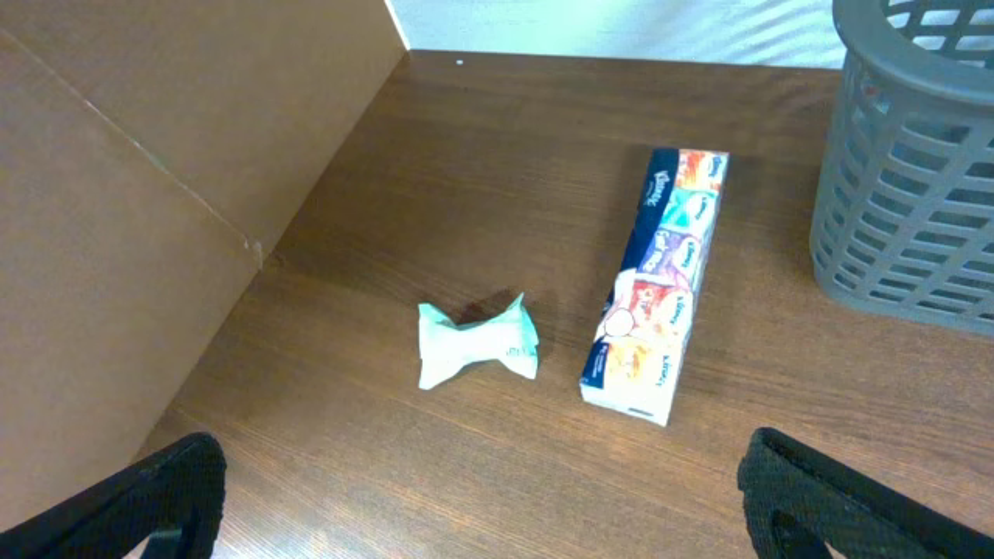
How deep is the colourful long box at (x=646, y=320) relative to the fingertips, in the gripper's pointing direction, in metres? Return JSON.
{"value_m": 0.295}
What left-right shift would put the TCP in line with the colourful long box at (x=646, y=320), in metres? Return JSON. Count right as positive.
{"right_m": 0.125}
